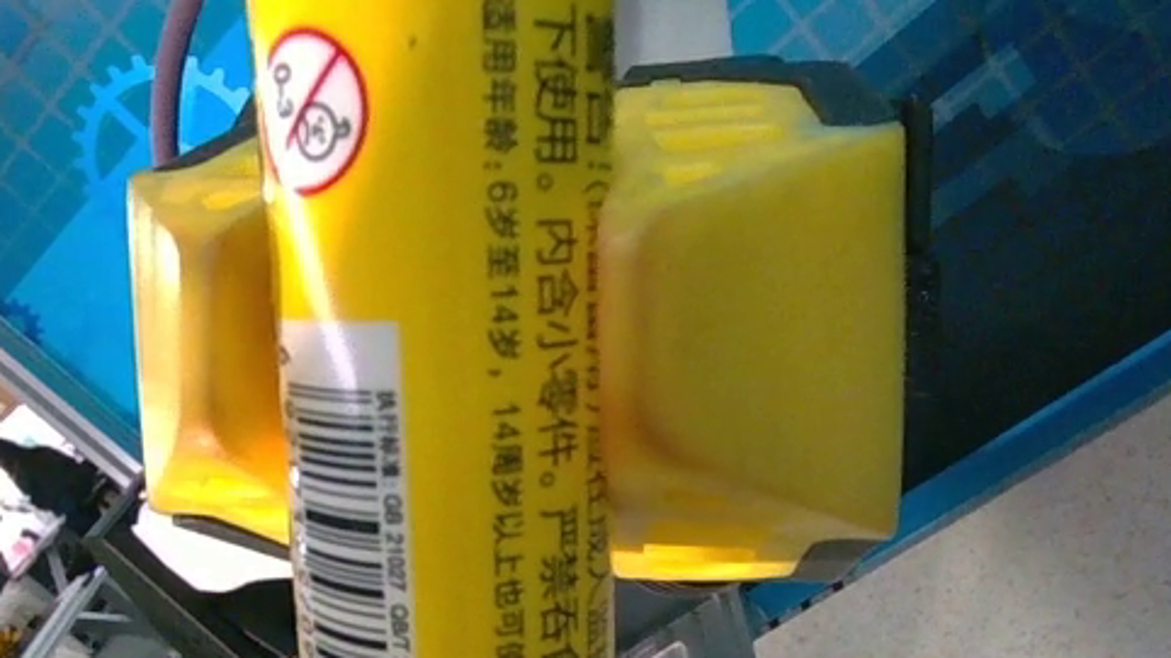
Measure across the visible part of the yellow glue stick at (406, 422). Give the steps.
Actual span ≈ 2.1 cm
Edge pixels: (287, 422), (598, 422)
Span in the image = 598 - 287 = 311 px
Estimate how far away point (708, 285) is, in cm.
6.2
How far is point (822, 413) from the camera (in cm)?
6.9
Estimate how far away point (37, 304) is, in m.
0.75
